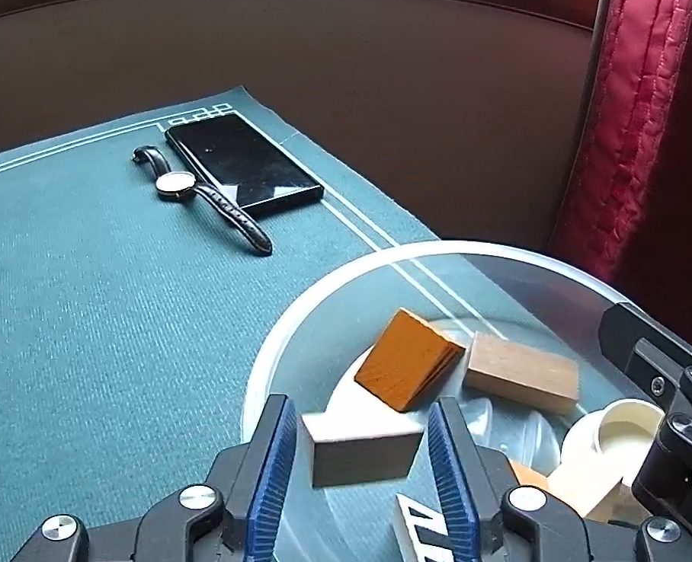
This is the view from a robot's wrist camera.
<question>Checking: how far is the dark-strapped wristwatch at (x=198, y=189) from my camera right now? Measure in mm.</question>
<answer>310 millimetres</answer>
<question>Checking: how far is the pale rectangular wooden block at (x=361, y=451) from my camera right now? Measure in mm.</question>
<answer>116 millimetres</answer>
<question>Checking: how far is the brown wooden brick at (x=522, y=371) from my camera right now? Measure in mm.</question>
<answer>218 millimetres</answer>
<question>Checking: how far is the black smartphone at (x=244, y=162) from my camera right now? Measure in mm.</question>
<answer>357 millimetres</answer>
